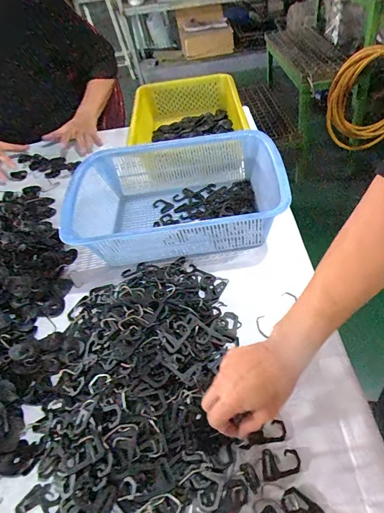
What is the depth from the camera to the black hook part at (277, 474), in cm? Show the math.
Opposite edges: (261, 464), (300, 464)
Real span across the line of sight: about 4.3 cm
Span in pixels = 300 - 261 = 39 px
Focal length: about 330 px
Distance from the camera = focal length * real span / span in pixels = 330 * 4.3 / 39 = 36.4 cm
